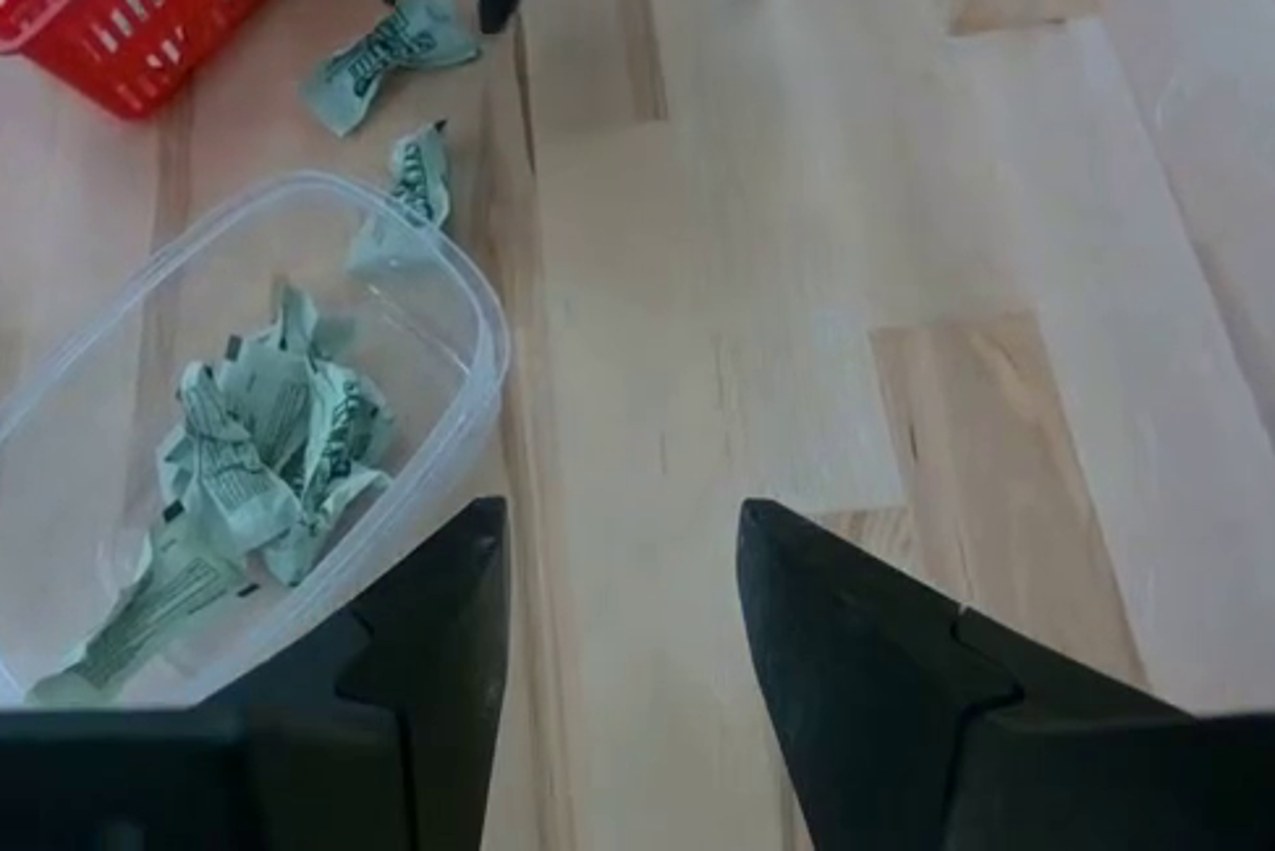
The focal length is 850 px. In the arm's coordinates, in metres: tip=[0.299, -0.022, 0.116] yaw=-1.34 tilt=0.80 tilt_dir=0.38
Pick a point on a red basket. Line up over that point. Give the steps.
Red basket: pixel (176, 6)
Going straight down, the gripper lands at: (663, 656)
Gap right in the image ≈ -0.146 m
Gap up in the image ≈ 0.205 m
Image right, in the arm's axes = (cos(yaw), sin(yaw)) = (cos(-1.34), sin(-1.34)) = (0.229, -0.973)
Image up, in the arm's axes = (-sin(yaw), cos(yaw)) = (0.973, 0.229)
Move = gap right × image right + gap up × image up = -0.146 × (0.229, -0.973) + 0.205 × (0.973, 0.229) = (0.166, 0.189) m
Target = tip + move = (0.299, -0.022) + (0.166, 0.189) = (0.465, 0.167) m
Distance to move = √(0.166² + 0.189²) = 0.252 m
Lined up to begin with (within 0.02 m)? 0.252 ≥ 0.02, so no
